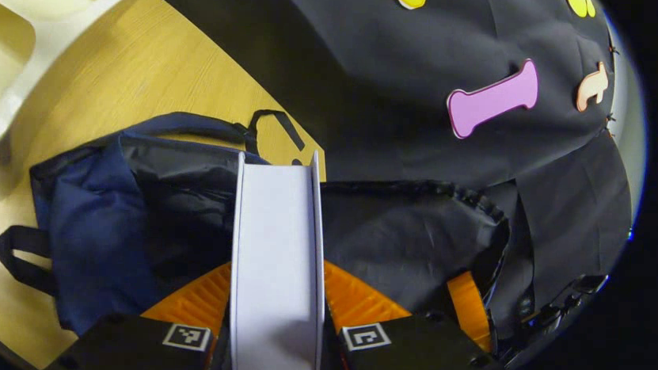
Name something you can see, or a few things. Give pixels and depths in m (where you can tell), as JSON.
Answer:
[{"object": "cream bookshelf", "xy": [7, 29]}, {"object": "dark blue schoolbag", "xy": [102, 219], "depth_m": 0.139}, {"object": "white book", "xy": [276, 267], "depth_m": 0.112}, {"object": "wooden table", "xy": [142, 60], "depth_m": 0.222}]

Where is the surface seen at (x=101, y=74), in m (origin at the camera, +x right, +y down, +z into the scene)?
(-0.248, -0.138, 0.166)

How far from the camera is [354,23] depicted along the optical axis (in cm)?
34.1

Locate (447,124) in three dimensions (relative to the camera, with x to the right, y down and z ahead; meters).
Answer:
(0.291, -0.150, 0.538)

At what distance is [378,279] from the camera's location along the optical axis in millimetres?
180

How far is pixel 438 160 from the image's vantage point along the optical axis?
62.6cm

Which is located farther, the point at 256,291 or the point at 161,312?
the point at 256,291

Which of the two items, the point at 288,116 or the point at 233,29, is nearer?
the point at 233,29

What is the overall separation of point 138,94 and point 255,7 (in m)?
0.247

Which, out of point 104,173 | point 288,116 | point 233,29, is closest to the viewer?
point 104,173

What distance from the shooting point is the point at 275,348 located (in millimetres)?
89

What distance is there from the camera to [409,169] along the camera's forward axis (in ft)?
2.177

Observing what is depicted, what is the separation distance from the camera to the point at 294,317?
0.100 metres

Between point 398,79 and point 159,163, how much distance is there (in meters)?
0.454

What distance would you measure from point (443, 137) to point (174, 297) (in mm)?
630

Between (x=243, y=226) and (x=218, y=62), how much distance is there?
1.312ft

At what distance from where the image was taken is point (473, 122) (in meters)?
0.519

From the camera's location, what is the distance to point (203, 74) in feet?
1.087
